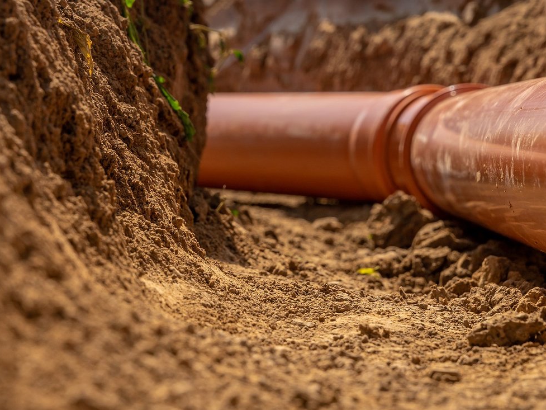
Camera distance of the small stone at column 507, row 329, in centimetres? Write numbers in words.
seventy-eight centimetres
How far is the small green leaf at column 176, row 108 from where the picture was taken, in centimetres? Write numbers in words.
one hundred one centimetres
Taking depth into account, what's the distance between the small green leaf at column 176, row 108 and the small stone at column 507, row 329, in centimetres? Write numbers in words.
forty-two centimetres
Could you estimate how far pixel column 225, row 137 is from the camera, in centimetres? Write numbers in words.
one hundred forty-six centimetres
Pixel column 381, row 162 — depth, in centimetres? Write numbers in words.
one hundred twenty-nine centimetres
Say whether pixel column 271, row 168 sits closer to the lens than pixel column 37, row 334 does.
no
